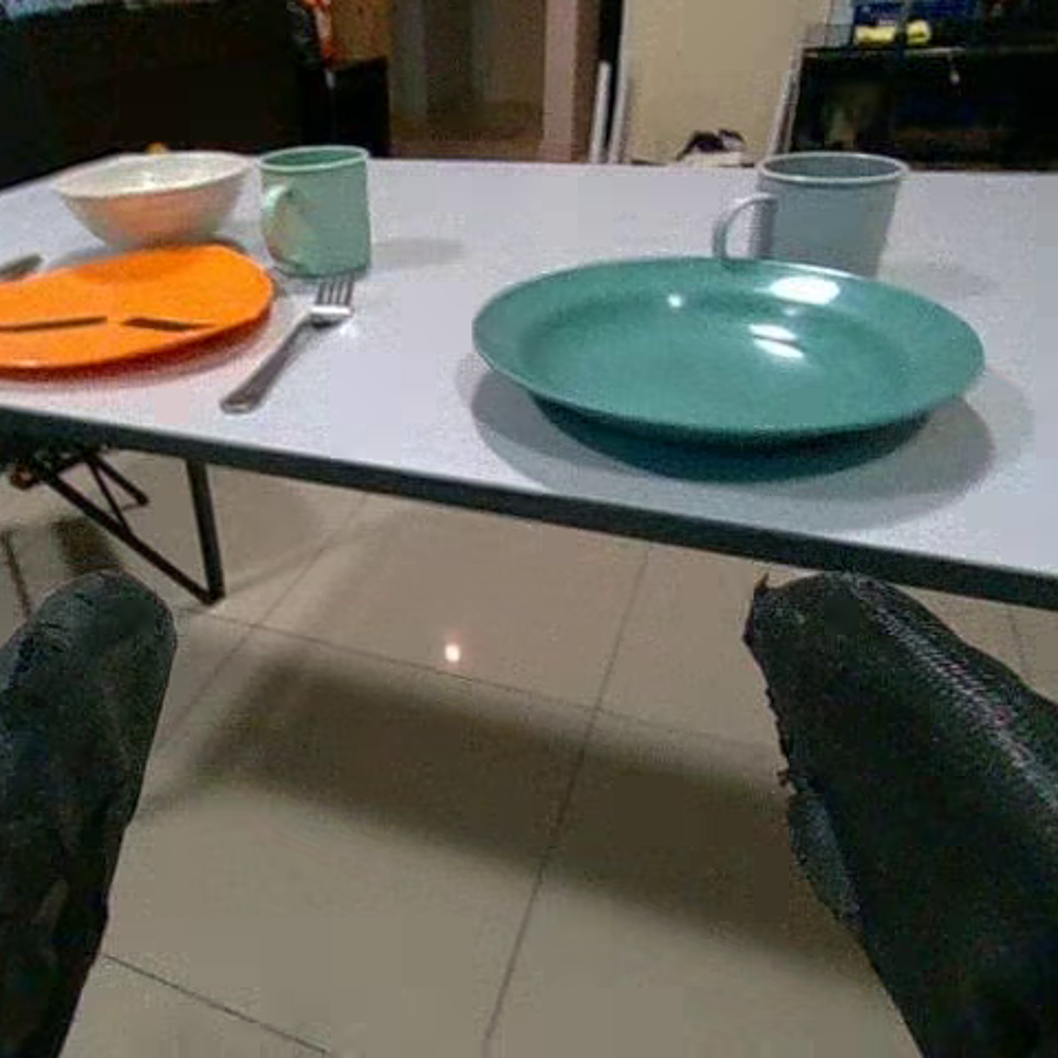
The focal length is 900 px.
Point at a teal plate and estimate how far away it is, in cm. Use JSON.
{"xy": [668, 347], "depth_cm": 45.5}
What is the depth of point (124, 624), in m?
0.087
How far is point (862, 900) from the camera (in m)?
0.079
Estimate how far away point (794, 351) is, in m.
0.444
